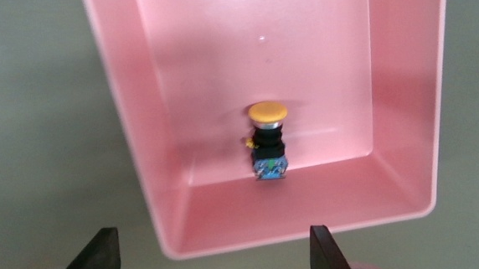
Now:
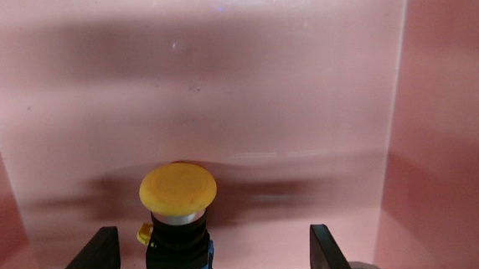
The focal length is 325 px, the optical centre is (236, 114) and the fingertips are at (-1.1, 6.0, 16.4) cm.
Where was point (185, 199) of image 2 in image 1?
[273, 114]
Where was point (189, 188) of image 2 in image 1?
[274, 109]
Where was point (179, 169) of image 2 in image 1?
[265, 104]
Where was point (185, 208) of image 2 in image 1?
[273, 118]
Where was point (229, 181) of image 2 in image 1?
[291, 109]
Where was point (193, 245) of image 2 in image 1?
[277, 142]
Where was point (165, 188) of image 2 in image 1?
[261, 110]
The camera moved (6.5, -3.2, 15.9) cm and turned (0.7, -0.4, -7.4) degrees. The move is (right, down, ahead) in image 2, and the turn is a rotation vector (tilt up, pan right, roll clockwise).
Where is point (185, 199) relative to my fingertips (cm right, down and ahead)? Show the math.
Match in image 1: (273, 114)
Lens distortion: small
Corrected for the turn = (273, 114) rotated by (-0.7, 0.4, 7.4) degrees = (275, 123)
Shift in x = 275 − 185 = 90 px
Pixels from centre = 275 − 236 = 39 px
Depth = (focal length × move right − pixels from centre × move ahead) / shift = (325 × 6.5 − 39 × 15.9) / 90 = (2112.5 − 620.1) / 90 = 1492.4 / 90 = 16.6 cm
Right of the camera = (x − centre x) × depth / focal length = (185 − 236) × 16.6 / 325 = -2.6 cm
Down from the camera = (y − centre y) × depth / focal length = (199 − 114) × 16.6 / 325 = 4.3 cm
Offset = (right, down, depth) − fingertips = (-2.6, 4.3, 16.6) − (-1.1, 6.0, 16.4) = (-1.5, -1.7, 0.2) cm
Between the fingers? maybe
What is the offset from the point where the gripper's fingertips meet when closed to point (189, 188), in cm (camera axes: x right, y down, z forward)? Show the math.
Match in image 1: (274, 109)
Lens distortion: small
Corrected for the turn = (274, 109) rotated by (-0.7, 0.4, 7.4) degrees = (276, 118)
Shift in x = 276 − 189 = 87 px
Pixels from centre = 276 − 236 = 40 px
Depth = (focal length × move right − pixels from centre × move ahead) / shift = (325 × 6.5 − 40 × 15.9) / 87 = (2112.5 − 636) / 87 = 1476.5 / 87 = 17.0 cm
Right of the camera = (x − centre x) × depth / focal length = (189 − 236) × 17.0 / 325 = -2.5 cm
Down from the camera = (y − centre y) × depth / focal length = (188 − 114) × 17.0 / 325 = 3.9 cm
Offset = (right, down, depth) − fingertips = (-2.5, 3.9, 17.0) − (-1.1, 6.0, 16.4) = (-1.4, -2.1, 0.6) cm
Between the fingers? no
